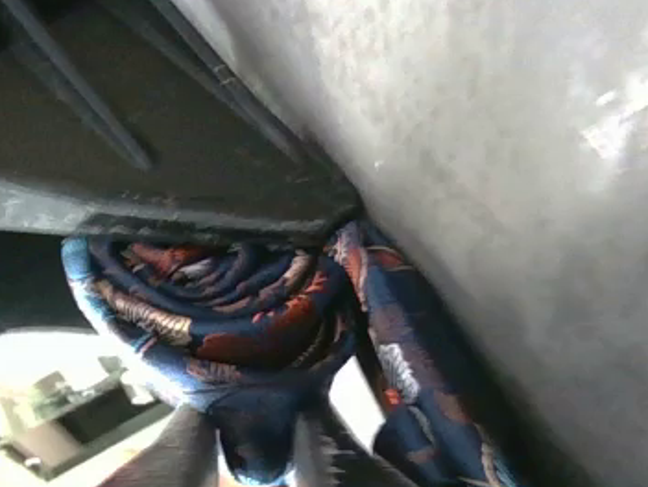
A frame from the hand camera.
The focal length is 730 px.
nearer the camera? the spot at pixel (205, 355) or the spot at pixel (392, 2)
the spot at pixel (392, 2)

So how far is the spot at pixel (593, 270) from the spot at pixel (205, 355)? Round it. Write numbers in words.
three inches

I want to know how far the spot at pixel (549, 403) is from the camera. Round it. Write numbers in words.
four inches

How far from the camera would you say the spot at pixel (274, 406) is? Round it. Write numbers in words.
five inches

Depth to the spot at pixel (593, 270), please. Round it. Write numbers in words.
three inches

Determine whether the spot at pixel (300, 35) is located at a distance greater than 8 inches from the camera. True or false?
false

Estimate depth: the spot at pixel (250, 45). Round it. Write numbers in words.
six inches

